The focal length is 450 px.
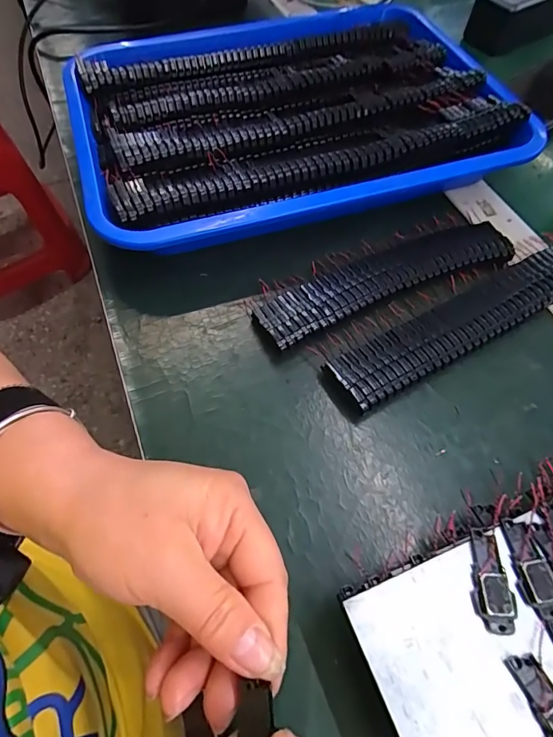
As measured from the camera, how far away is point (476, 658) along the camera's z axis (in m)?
0.20

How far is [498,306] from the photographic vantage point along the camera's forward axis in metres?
0.31

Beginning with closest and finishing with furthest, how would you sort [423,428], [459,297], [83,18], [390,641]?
[390,641] < [423,428] < [459,297] < [83,18]

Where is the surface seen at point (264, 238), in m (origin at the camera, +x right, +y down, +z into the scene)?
(-0.010, -0.103, 0.349)

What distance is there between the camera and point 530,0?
0.48 metres

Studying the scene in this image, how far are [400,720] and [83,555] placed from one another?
137 millimetres

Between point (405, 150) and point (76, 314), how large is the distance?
109.0 centimetres

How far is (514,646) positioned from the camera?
0.671 feet

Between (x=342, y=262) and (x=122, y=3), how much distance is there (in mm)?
501

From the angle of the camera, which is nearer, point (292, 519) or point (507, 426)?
point (292, 519)

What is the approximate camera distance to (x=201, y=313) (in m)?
0.32

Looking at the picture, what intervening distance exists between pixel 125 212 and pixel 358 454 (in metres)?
0.22

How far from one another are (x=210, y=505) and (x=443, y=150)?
1.041ft

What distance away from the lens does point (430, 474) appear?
274 mm

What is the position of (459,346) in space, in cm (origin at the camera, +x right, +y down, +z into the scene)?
(11.6, -1.5, 29.6)

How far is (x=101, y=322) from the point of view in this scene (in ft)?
3.89

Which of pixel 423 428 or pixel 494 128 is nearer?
pixel 423 428

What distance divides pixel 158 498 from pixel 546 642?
17.0 cm

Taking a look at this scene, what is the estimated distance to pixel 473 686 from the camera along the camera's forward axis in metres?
0.20

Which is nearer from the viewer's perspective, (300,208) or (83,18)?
(300,208)

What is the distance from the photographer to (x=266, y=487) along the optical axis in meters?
0.27

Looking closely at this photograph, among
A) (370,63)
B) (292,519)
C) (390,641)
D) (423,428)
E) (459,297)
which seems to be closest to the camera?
(390,641)

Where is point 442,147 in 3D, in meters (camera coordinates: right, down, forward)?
(0.128, -0.172, 0.345)
